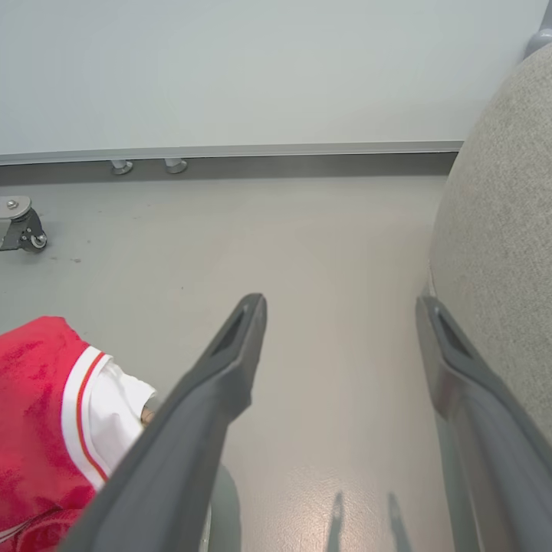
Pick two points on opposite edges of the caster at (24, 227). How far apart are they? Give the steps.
True size ~ 5.5 cm
Edges: (23, 249), (25, 212)
Size in the image = sqrt((25 - 23)**2 + (249 - 212)**2) = 37 px
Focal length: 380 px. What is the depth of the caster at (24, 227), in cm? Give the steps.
Distance from the camera = focal length * true size / size in the image = 380 * 5.5 / 37 = 56.5 cm
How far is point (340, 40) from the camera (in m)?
0.48
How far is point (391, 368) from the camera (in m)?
0.45
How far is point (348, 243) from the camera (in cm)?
56.7
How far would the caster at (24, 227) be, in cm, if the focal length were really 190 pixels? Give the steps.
Distance from the camera = focal length * true size / size in the image = 190 * 5.5 / 37 = 28.2 cm
